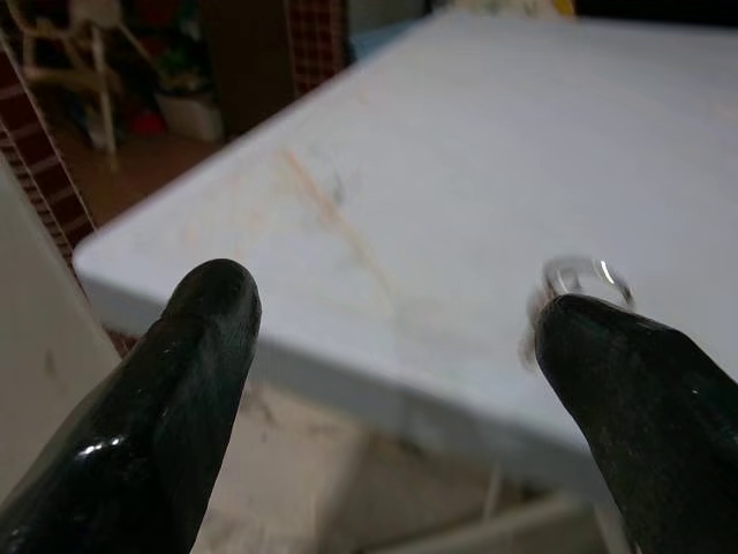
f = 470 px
Would you say point (377,285) lies more than 21 inches from where the camera is? (Y/N)
Answer:
N
I'm wondering how far point (306,133) is from point (296,364).
Answer:
9.9 inches
Please tell me whether point (198,321) or point (306,133) is farther from the camera.
Answer:
Point (306,133)
